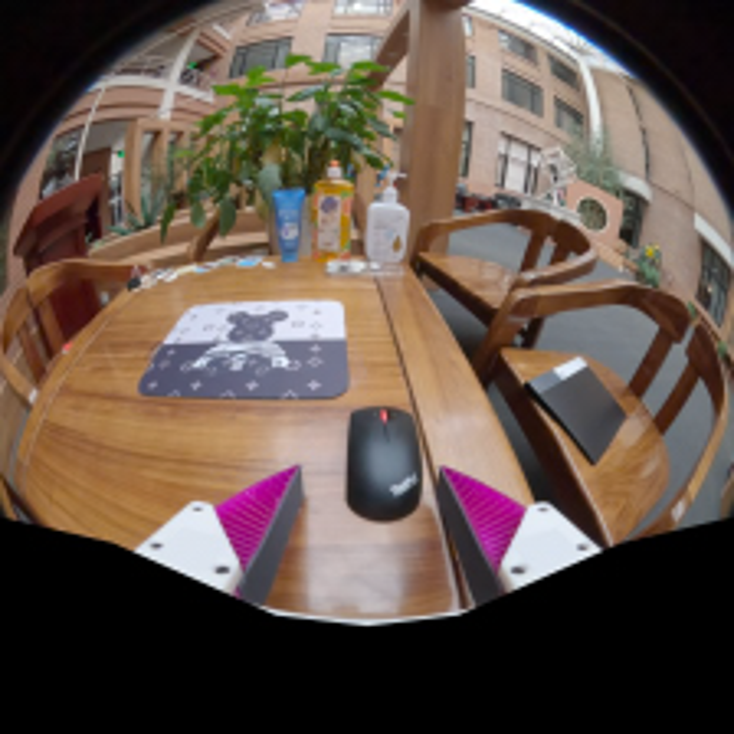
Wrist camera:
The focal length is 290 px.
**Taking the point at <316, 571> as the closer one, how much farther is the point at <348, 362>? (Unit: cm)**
17.3 cm

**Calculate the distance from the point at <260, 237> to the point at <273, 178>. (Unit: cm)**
96.1 cm

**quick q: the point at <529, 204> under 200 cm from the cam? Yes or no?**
no

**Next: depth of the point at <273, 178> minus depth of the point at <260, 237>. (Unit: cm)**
-85.5 cm

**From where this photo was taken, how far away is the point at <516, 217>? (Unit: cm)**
119.1 cm

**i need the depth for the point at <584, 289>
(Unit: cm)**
58.9 cm

